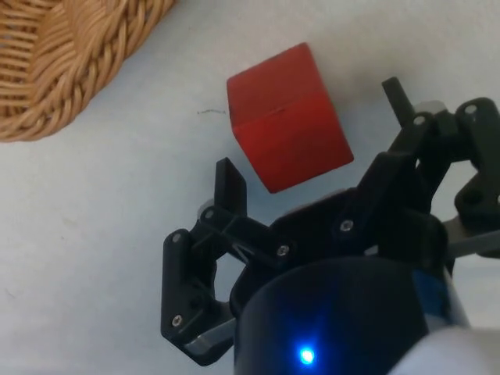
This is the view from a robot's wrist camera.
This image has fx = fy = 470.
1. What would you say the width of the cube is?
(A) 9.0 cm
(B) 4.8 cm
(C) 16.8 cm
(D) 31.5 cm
B
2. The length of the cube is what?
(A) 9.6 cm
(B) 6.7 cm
B
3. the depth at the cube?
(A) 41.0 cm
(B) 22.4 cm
B
